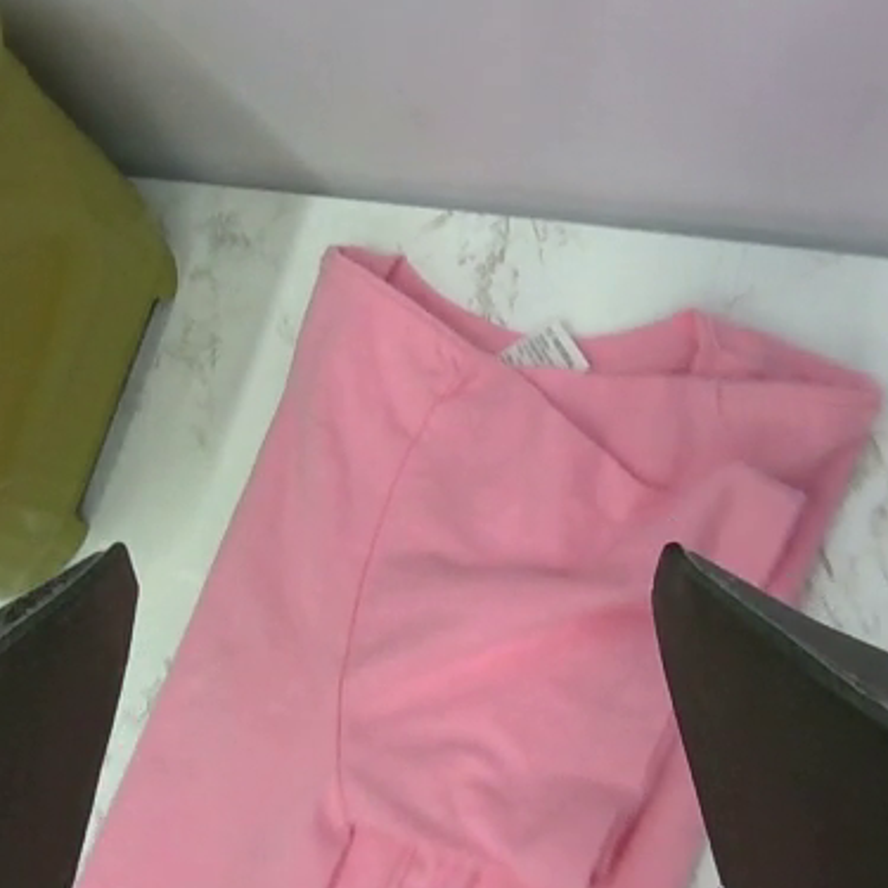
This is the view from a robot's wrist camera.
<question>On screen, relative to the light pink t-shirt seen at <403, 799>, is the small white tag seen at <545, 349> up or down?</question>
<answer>Up</answer>
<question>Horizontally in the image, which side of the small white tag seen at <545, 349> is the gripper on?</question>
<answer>Left</answer>
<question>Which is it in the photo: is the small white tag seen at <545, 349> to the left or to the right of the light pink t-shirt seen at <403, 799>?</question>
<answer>Right</answer>
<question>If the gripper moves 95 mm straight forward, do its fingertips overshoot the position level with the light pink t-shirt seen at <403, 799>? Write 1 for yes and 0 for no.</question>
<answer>1</answer>
